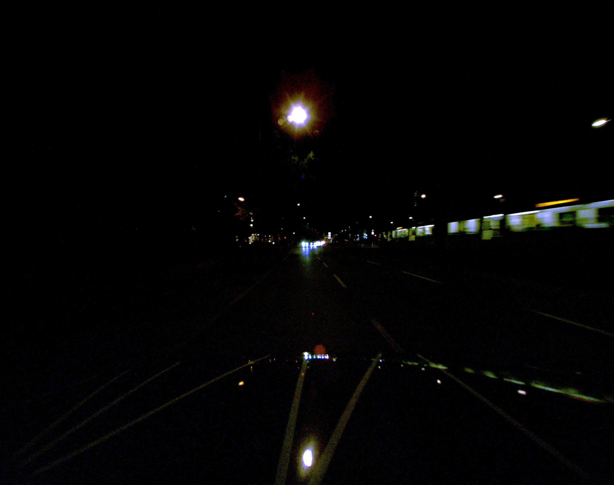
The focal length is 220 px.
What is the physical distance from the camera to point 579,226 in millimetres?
9527

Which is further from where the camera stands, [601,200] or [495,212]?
[495,212]

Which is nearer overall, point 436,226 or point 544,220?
point 544,220

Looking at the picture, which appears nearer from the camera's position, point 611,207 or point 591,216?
point 591,216

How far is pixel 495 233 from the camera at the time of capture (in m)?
13.7

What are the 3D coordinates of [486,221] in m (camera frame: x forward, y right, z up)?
(14.52, 12.01, 1.56)

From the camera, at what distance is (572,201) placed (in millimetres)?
9724

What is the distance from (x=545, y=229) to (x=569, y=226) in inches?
34.2

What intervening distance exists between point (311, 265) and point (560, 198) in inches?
540

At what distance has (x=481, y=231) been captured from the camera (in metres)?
17.9

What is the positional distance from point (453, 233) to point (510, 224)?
539cm

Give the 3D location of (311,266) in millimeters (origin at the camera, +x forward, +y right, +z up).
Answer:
(15075, 217, -1501)

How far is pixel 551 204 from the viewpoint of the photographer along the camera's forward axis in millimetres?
10571

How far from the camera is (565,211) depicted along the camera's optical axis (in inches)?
468

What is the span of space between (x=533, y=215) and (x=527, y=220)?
3.10 feet

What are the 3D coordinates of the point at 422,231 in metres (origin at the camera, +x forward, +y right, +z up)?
(23.66, 12.53, 1.42)

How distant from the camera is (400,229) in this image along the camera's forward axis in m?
28.5

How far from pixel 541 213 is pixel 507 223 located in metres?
1.77

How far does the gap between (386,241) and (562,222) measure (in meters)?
23.0

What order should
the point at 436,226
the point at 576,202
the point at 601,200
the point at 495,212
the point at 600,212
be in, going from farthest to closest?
the point at 436,226, the point at 495,212, the point at 600,212, the point at 576,202, the point at 601,200

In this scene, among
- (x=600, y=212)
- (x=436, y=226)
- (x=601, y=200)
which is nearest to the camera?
(x=601, y=200)

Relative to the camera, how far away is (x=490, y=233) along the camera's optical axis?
47.1ft

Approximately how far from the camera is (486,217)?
47.6 ft
